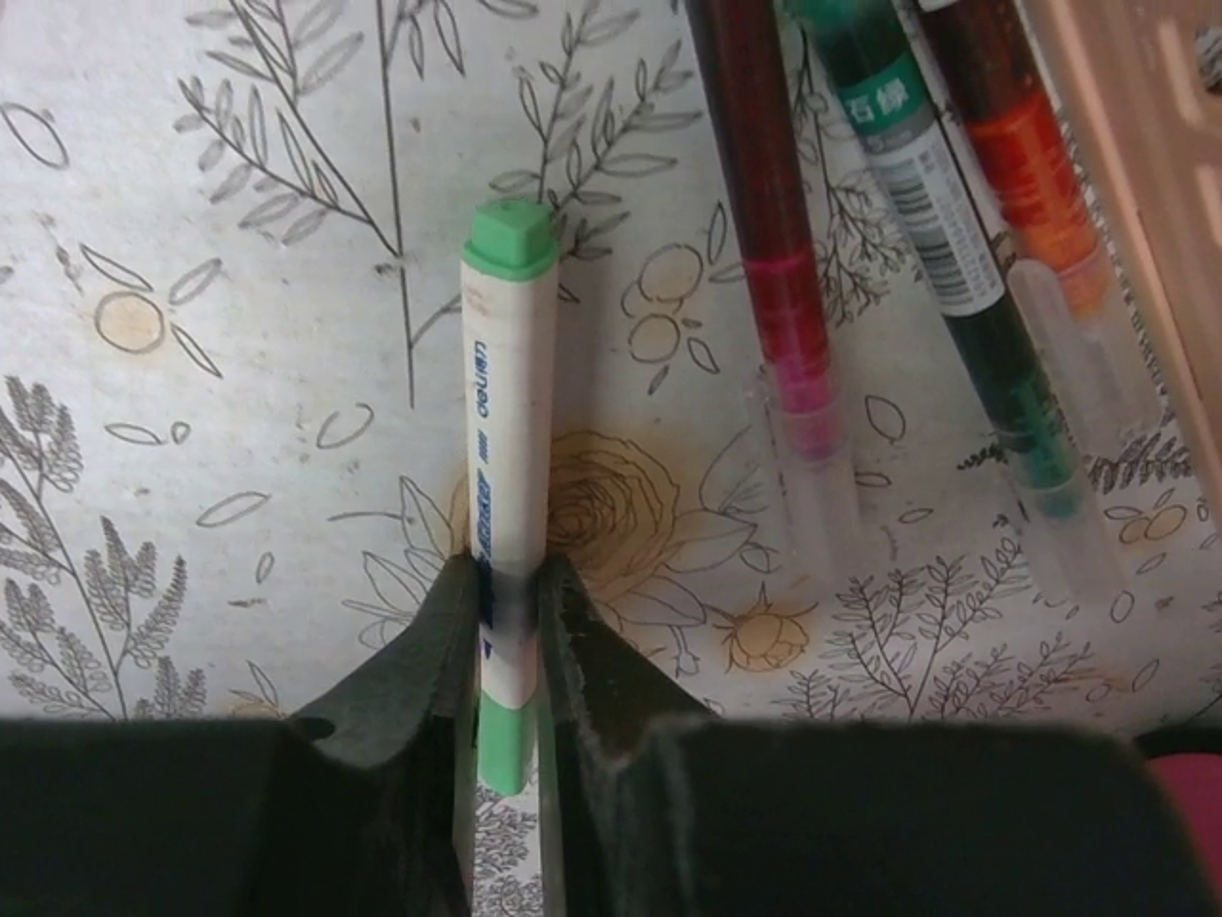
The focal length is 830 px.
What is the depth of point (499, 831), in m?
0.201
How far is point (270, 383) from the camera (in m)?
0.123
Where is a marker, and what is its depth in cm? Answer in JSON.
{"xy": [508, 256], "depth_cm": 10.4}
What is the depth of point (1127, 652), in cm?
19.1
